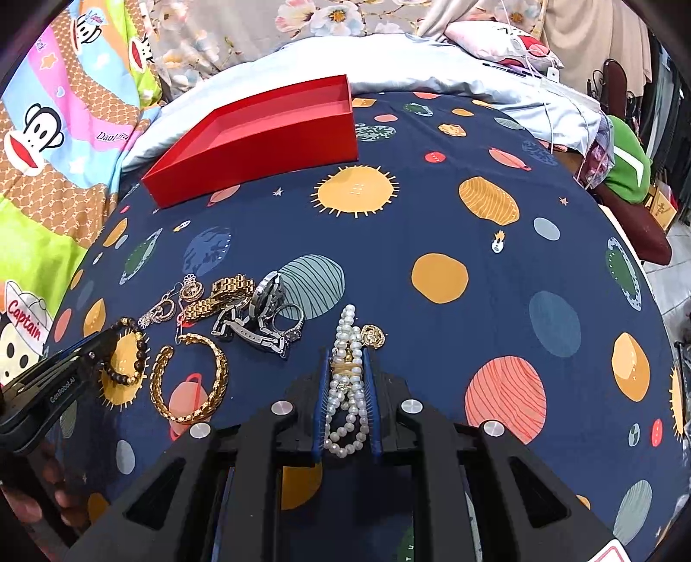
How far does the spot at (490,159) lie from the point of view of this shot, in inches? About 8.6 inches.
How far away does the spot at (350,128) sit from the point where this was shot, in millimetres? About 205 millimetres.
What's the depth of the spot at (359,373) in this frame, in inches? About 4.7 inches.
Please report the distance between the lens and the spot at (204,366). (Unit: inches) About 5.6 inches.
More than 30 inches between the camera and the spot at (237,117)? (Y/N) N.
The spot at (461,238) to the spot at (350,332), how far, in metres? About 0.099 metres.
